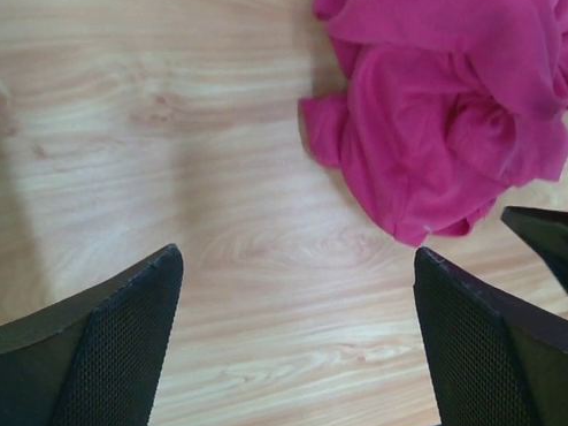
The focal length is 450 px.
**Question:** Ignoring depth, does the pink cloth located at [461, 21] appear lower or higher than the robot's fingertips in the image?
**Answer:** higher

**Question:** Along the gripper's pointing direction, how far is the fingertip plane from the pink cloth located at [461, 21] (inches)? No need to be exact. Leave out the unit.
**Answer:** 5

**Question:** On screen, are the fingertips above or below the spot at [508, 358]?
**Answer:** above

